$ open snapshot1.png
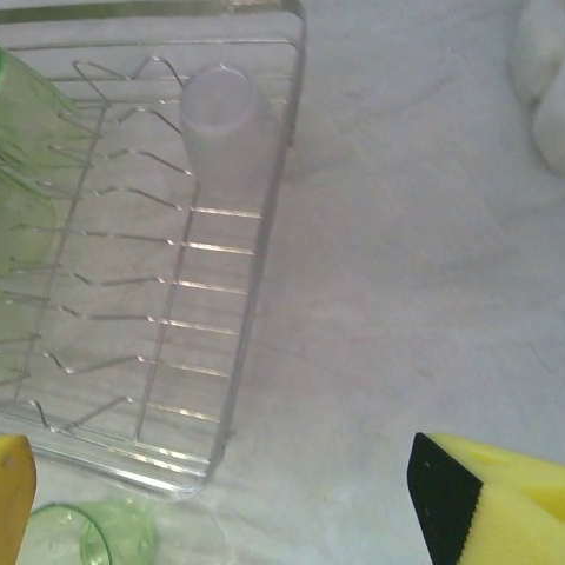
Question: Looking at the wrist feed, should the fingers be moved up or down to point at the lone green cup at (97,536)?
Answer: Down

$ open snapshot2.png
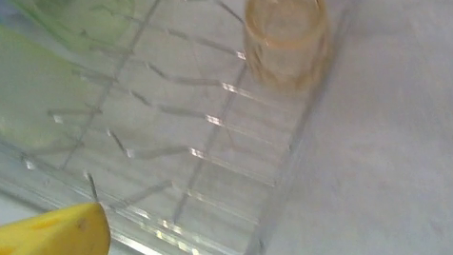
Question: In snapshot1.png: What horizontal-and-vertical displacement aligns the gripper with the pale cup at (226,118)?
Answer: 5mm to the right / 38mm up

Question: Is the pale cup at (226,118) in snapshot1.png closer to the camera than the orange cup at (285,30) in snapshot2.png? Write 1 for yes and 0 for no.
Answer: 0

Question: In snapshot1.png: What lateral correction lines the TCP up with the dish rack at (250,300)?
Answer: 24mm to the right

